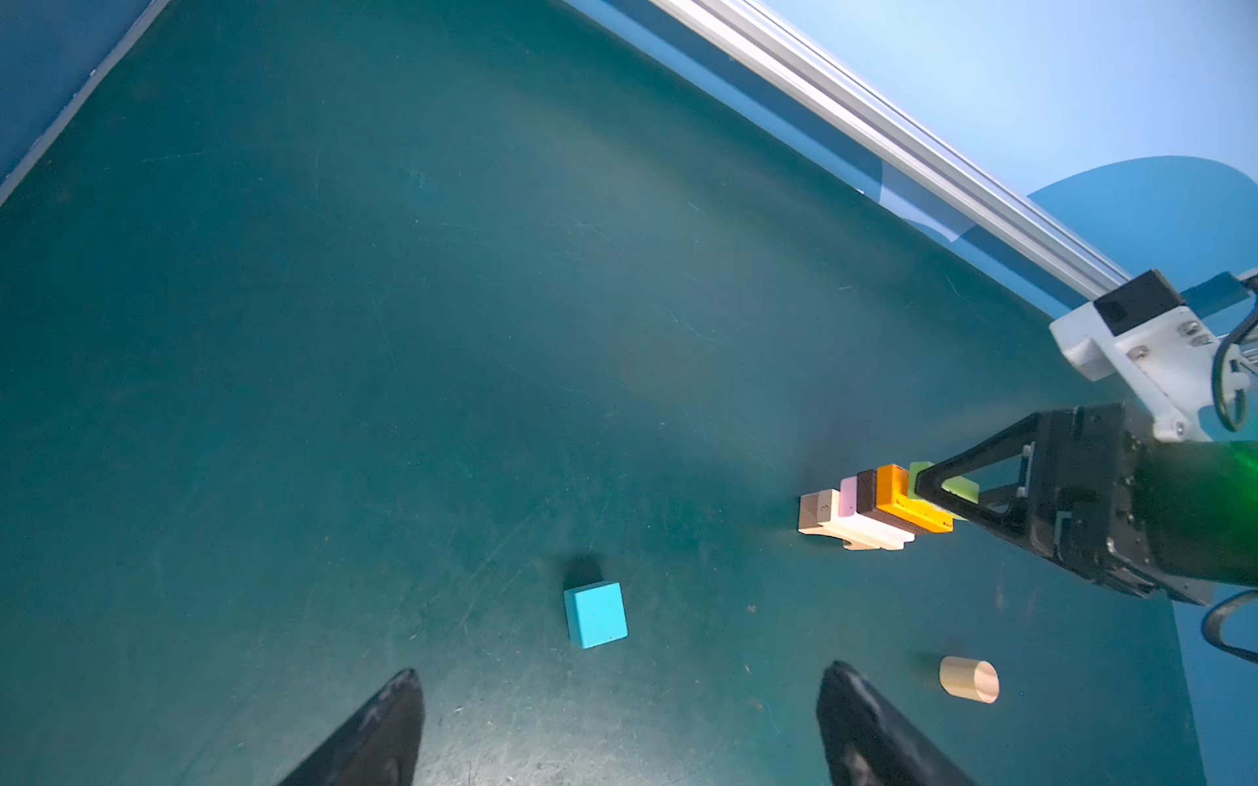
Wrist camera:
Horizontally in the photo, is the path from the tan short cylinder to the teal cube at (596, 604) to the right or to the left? left
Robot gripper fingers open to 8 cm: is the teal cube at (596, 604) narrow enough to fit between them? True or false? true
